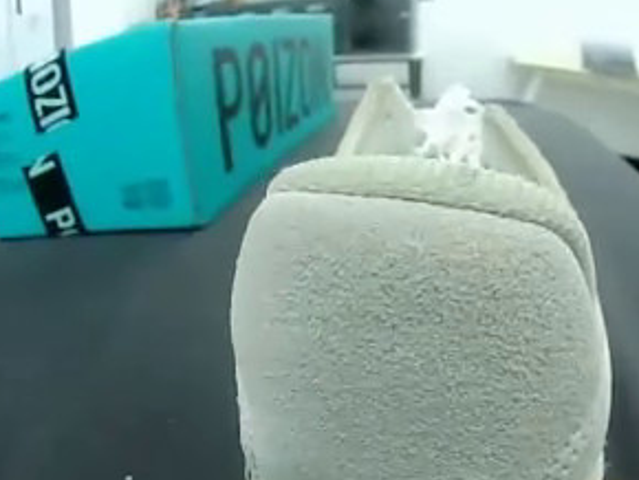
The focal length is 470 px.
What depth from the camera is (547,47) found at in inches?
99.23

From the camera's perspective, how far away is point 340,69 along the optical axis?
2956 millimetres

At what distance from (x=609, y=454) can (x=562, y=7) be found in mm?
3062

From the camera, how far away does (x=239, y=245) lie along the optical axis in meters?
0.321

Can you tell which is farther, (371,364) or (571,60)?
(571,60)

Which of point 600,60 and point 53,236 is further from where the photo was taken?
point 600,60

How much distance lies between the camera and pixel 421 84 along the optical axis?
282.9cm

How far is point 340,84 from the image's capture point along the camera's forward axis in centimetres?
301.9

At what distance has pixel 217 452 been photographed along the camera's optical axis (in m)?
0.161

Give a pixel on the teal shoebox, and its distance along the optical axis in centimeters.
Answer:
(144, 111), 31.5 centimeters

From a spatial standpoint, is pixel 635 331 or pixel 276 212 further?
pixel 635 331

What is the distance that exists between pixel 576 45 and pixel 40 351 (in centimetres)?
310.2

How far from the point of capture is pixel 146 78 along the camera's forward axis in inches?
11.92

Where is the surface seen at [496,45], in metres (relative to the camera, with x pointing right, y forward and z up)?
(1.028, 2.609, 1.272)

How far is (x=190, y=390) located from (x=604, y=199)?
0.362 m

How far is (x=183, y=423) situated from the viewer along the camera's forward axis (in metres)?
0.176

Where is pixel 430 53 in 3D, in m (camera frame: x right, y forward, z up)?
(0.639, 2.748, 1.205)
